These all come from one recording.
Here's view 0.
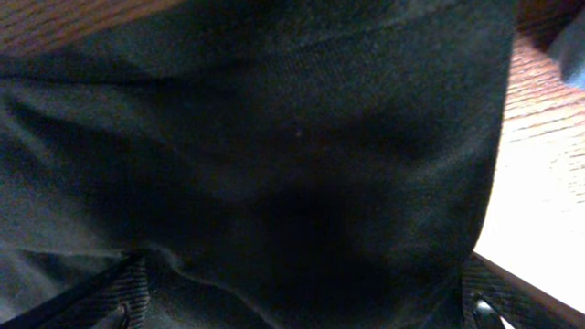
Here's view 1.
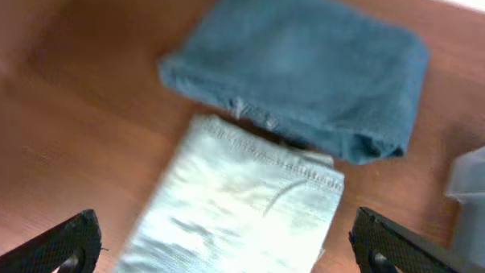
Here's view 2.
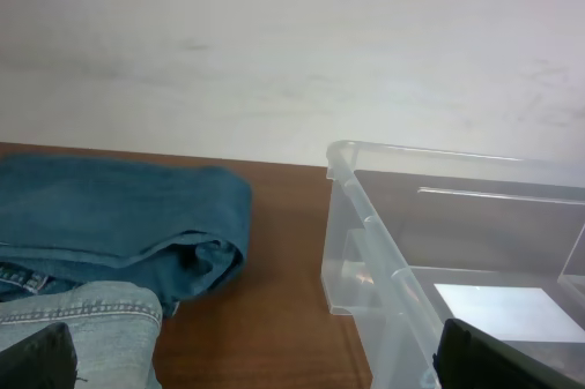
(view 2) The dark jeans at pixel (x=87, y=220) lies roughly twenty-nine centimetres from the fingertips.
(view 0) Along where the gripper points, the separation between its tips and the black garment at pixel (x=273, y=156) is one centimetre.
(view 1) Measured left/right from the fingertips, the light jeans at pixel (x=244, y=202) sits two centimetres to the right.
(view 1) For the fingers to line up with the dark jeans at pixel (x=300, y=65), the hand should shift ten centimetres to the right.
